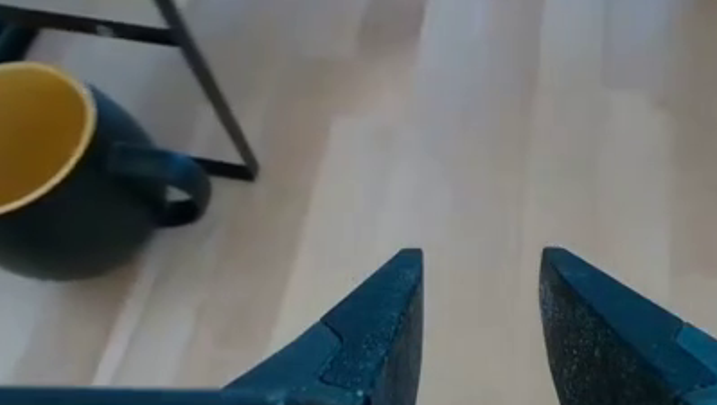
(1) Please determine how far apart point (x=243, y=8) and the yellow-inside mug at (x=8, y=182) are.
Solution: 0.211m
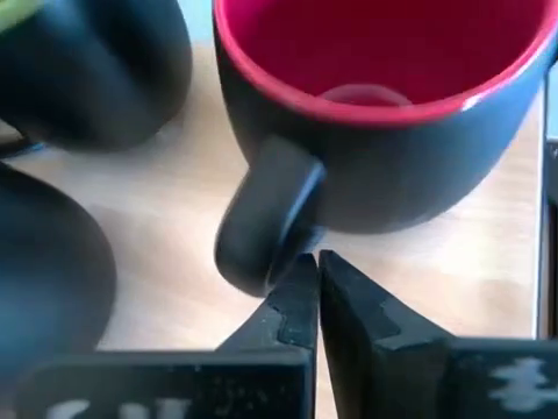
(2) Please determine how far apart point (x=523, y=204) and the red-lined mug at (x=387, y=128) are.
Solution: 0.127m
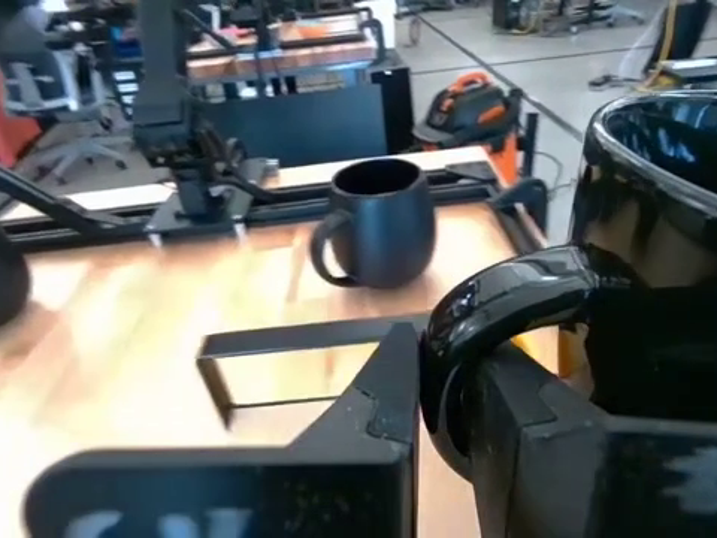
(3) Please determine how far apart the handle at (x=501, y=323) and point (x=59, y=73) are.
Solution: 3.749m
